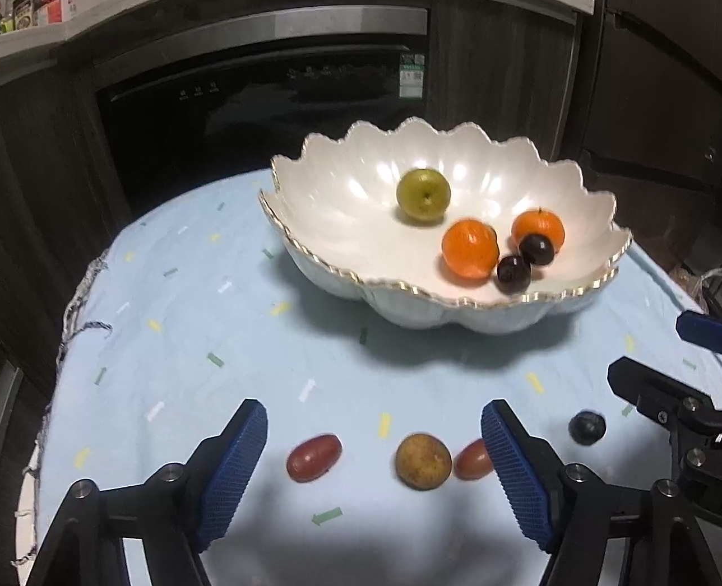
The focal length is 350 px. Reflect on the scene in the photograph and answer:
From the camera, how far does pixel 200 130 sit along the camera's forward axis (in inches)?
20.03

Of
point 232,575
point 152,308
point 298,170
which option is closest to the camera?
point 232,575

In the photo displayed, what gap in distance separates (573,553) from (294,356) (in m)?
0.186

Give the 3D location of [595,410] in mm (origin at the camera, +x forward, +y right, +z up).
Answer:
(167, 144, -70)

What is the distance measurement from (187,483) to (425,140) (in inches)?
14.62

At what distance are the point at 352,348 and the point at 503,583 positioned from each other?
16.1 cm

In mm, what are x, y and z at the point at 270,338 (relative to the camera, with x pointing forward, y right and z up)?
(219, -59, -29)

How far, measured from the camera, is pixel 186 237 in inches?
12.23

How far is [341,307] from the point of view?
0.239 meters

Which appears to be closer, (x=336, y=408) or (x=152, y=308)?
(x=336, y=408)

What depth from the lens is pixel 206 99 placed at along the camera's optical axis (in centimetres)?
47.3

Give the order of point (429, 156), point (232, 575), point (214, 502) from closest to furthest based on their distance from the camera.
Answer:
point (214, 502), point (232, 575), point (429, 156)

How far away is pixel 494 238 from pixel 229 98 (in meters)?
0.498

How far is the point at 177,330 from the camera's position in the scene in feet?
0.729

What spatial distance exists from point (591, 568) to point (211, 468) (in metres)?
0.088

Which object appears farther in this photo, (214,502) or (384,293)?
(384,293)

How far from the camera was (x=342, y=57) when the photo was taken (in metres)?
0.472

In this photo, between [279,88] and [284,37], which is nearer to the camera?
[284,37]

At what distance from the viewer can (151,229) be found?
326 millimetres

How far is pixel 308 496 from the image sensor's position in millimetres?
145

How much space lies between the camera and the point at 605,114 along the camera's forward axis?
1.597 feet

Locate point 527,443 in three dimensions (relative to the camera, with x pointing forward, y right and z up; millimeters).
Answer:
(80, 46, -41)

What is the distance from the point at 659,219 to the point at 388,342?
947mm
